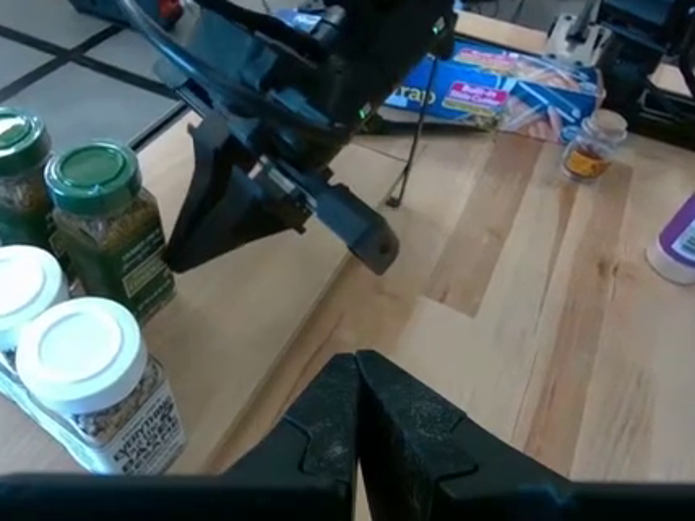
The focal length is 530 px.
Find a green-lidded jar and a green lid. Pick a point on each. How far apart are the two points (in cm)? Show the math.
Green-lidded jar: at (107, 213), depth: about 25.7 cm
Green lid: at (2, 142), depth: about 26.7 cm
Offset in the image plane: about 7.0 cm
Depth offset = 26.7 - 25.7 = 1.0 cm
Total distance = sqrt(offset in the image plane^2 + depth offset^2) = sqrt(7.0^2 + 1.0^2) = 7.1 cm
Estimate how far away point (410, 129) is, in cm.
54.7
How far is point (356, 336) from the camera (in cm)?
38.2
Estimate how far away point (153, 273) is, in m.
0.305
